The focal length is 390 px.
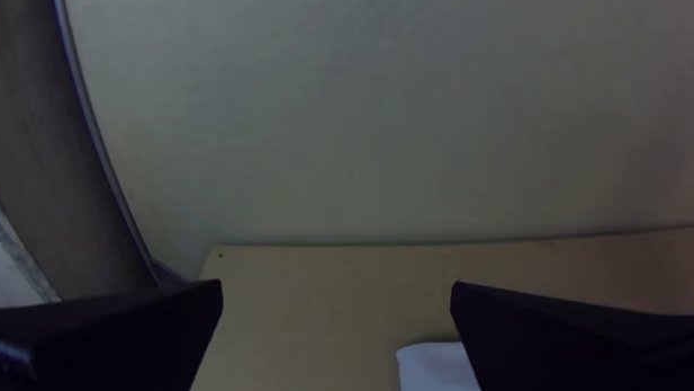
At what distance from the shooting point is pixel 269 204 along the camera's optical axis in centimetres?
63.2

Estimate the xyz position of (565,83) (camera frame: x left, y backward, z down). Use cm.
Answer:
(-32.2, -49.2, -16.3)

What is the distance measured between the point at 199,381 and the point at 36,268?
302mm

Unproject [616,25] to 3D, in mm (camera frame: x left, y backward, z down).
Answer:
(-397, -427, -246)

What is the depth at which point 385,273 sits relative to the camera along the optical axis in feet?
1.977

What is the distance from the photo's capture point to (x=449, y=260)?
618mm

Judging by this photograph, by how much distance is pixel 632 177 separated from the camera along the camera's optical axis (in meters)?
0.578

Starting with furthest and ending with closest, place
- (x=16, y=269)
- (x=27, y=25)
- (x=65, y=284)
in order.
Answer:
(x=65, y=284), (x=16, y=269), (x=27, y=25)

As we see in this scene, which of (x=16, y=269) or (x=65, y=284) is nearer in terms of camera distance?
(x=16, y=269)

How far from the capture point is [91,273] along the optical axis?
572 mm

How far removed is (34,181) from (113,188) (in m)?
0.174

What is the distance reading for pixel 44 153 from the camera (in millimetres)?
455

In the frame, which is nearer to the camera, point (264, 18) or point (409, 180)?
point (264, 18)

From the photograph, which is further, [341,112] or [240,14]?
[341,112]

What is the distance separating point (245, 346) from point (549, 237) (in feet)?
1.853

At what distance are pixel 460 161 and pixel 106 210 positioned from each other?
0.624 m

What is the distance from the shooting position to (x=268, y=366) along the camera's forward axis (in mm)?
473

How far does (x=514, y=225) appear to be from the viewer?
65.3cm

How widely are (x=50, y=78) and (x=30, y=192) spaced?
178 millimetres

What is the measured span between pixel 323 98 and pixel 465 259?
13.61 inches

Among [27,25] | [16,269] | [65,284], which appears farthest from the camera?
[65,284]

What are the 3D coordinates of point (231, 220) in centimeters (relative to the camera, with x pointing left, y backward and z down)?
(20.0, -65.4, 4.3)

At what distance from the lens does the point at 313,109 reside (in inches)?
20.94
